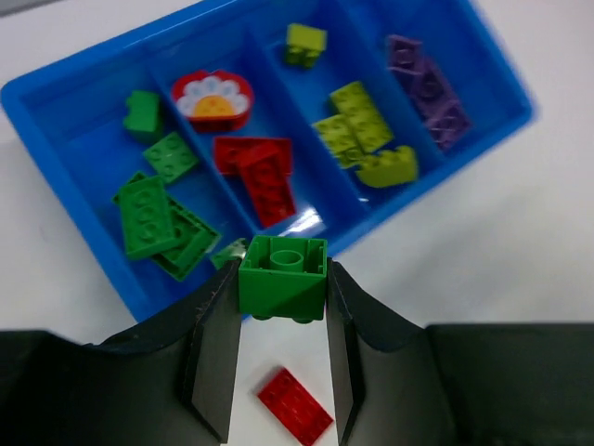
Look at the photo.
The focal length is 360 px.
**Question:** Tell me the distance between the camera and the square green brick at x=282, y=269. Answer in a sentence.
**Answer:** The camera is separated from the square green brick at x=282, y=269 by 138 millimetres.

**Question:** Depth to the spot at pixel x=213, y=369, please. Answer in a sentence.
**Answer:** From where the picture was taken, the spot at pixel x=213, y=369 is about 93 millimetres away.

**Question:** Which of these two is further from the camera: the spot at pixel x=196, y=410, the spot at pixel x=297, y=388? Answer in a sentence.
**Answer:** Of the two, the spot at pixel x=196, y=410 and the spot at pixel x=297, y=388, the farther is the spot at pixel x=297, y=388.

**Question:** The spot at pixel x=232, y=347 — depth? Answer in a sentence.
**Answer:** In this image, the depth of the spot at pixel x=232, y=347 is roughly 119 millimetres.

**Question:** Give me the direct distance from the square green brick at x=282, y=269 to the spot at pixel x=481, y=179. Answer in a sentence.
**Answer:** In the real scene, the square green brick at x=282, y=269 and the spot at pixel x=481, y=179 are separated by 316 millimetres, point to point.

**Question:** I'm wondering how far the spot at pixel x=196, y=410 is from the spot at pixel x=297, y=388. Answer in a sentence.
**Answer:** The spot at pixel x=196, y=410 lies at a distance from the spot at pixel x=297, y=388 of about 240 millimetres.

